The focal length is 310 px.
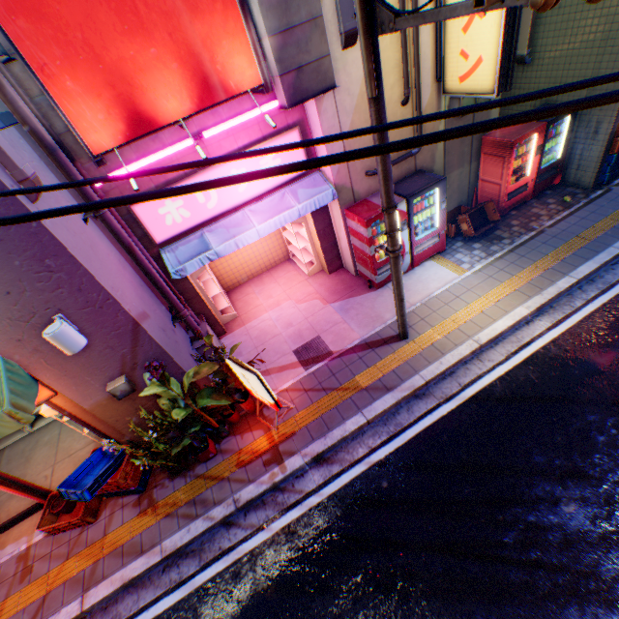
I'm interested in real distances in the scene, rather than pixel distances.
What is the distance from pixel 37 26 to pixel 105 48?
717 millimetres

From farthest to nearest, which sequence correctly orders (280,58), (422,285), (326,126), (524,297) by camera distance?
(422,285) → (524,297) → (326,126) → (280,58)

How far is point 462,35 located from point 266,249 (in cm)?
674

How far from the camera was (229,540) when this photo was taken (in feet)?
17.1

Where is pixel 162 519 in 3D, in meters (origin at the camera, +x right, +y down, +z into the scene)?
(-2.64, 3.79, 5.58)

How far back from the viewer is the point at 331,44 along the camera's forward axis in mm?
5570

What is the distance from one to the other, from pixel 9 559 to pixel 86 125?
7927mm

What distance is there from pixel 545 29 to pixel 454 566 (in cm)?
1180

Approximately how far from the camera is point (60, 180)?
4.96m

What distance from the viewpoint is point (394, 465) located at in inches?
210

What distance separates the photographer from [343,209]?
24.7ft

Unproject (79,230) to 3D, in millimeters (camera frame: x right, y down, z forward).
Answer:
(-3398, -1166, 4578)

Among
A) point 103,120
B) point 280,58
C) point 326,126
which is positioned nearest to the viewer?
point 103,120

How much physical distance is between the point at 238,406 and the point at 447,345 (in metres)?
4.67

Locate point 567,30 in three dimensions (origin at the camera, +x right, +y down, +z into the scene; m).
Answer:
(6.18, -6.69, 7.42)

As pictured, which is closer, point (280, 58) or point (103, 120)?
point (103, 120)

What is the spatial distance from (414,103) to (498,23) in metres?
1.92

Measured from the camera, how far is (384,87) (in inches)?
252

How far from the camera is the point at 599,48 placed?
7.10 metres

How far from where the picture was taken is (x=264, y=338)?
8.11 m

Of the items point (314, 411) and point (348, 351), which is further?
point (348, 351)

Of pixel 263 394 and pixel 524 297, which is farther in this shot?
pixel 524 297

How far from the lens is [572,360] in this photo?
5.74 meters
